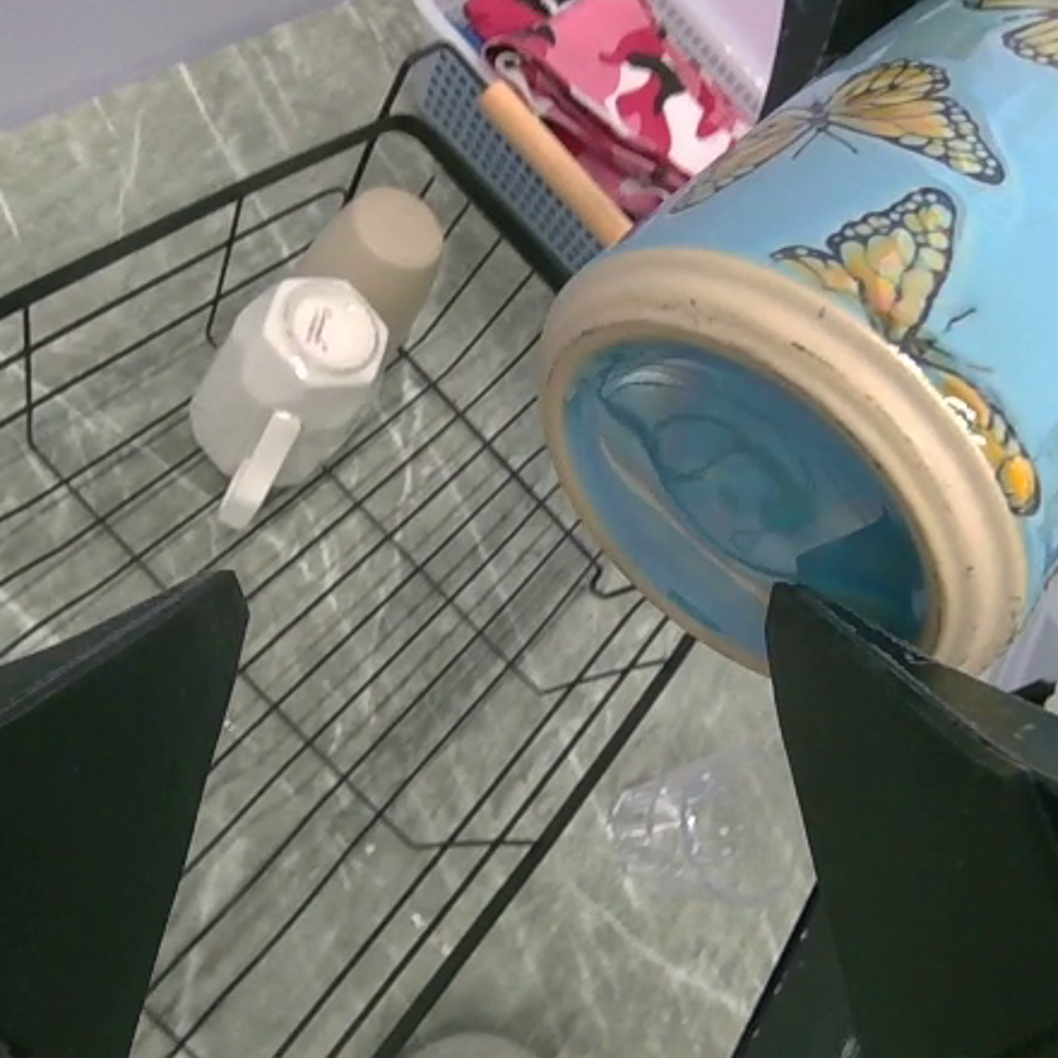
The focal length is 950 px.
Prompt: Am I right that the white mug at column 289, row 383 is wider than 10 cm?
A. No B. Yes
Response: A. No

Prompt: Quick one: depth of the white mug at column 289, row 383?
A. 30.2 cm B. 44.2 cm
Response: B. 44.2 cm

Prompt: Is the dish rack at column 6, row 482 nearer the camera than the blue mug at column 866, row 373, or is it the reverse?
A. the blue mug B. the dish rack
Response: A. the blue mug

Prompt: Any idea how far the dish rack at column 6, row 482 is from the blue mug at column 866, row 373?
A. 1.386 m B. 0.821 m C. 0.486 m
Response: C. 0.486 m

